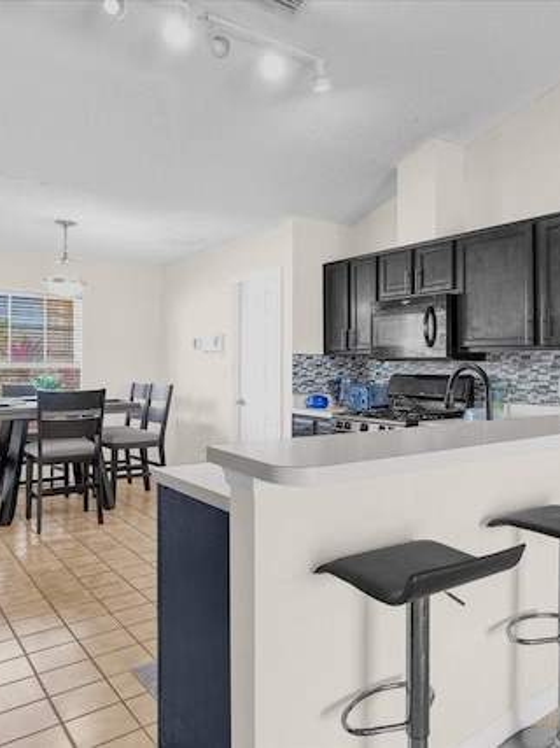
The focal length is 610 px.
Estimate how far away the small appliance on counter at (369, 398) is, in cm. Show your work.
Edge pixels: (343, 397), (388, 397)
Physical size ~ 36.1 cm
Size in pixels = 388 - 343 = 45 px
Distance from the camera = focal length * physical size / size in pixels = 610 * 36.1 / 45 = 489.4 cm
